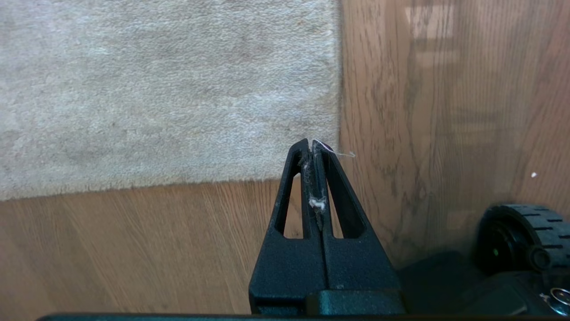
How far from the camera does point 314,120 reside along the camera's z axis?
0.42m

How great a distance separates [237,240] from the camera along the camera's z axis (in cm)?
53.7

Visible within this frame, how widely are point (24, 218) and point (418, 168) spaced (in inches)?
28.78

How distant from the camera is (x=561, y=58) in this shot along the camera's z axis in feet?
1.27

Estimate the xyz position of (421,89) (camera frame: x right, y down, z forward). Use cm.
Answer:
(20.0, -11.2, 41.1)

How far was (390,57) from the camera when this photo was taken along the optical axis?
15.54 inches

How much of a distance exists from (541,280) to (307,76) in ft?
1.20

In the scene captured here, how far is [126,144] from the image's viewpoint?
0.46 metres

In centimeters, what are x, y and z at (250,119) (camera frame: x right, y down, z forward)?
(-4.9, -7.1, 42.2)

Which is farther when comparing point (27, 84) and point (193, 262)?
point (193, 262)

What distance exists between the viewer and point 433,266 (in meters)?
0.45

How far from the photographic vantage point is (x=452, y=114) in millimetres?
424

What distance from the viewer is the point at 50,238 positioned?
56.9cm

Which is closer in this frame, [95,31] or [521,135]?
[95,31]

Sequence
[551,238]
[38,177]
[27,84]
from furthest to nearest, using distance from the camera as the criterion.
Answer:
[38,177]
[27,84]
[551,238]

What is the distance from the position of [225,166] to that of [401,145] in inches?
10.97

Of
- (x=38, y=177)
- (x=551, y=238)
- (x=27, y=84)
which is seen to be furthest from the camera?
(x=38, y=177)

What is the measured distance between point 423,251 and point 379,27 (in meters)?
0.40

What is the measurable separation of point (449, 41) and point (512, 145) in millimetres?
198

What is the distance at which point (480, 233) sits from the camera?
0.47m

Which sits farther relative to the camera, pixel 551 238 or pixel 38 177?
pixel 38 177

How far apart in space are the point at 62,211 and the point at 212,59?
1.381 feet

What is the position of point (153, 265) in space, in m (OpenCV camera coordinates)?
(-0.262, 0.198, 0.575)
